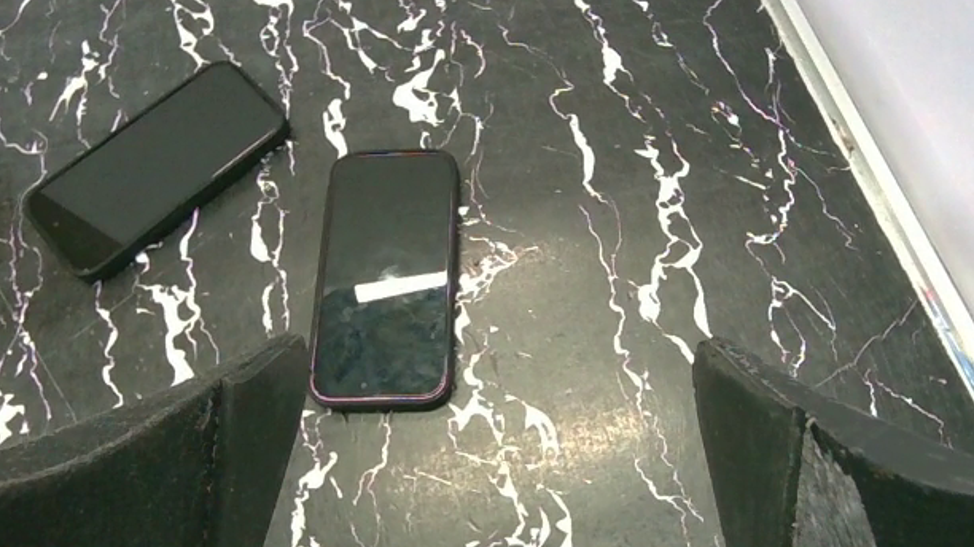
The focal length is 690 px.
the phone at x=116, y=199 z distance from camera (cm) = 40.1
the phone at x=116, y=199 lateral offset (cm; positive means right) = -23.3
